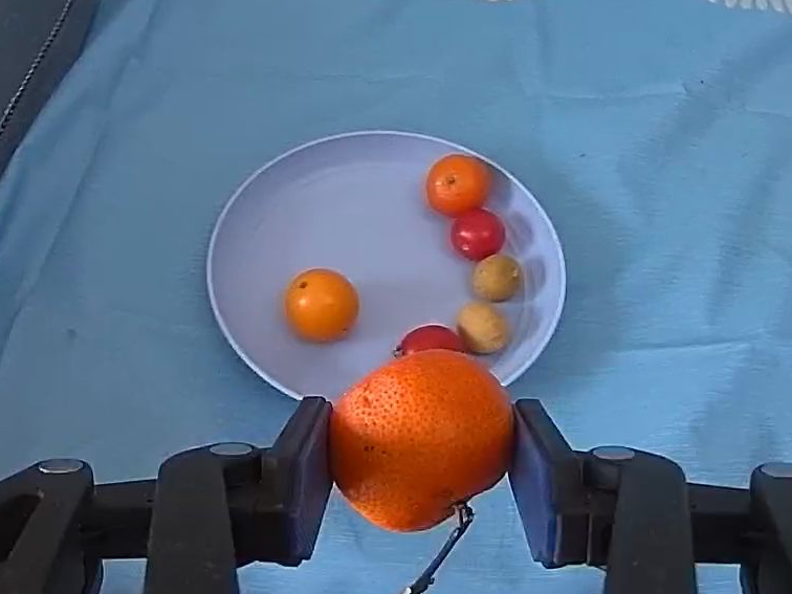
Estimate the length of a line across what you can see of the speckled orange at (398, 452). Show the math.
True span ~ 3.3 cm
Endpoints: (343, 497), (492, 376)
Span in the image = sqrt((492 - 343)**2 + (497 - 376)**2) = 192 px
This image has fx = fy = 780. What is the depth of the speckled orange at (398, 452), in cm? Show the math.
Distance = focal length * true span / span in the image = 780 * 3.3 / 192 = 13.4 cm
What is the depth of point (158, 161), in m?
0.47
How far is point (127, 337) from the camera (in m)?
0.39
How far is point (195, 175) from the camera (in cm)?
46.9
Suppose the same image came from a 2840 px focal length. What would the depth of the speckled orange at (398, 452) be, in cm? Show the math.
Distance = focal length * true span / span in the image = 2840 * 3.3 / 192 = 48.8 cm
